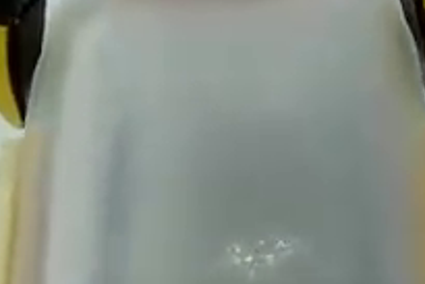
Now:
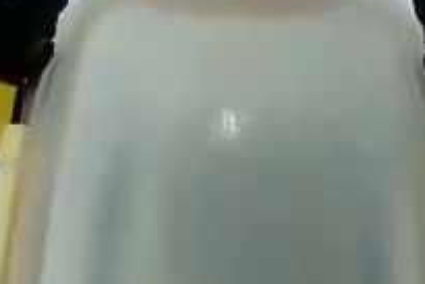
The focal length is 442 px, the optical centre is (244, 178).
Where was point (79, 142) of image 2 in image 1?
out of view
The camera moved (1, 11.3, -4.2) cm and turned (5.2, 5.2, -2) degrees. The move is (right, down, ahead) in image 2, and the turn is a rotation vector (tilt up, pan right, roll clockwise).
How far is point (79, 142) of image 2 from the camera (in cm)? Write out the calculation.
Same point in image 1: out of view, so can't triangulate
Depth by eye ≈ 15.2 cm
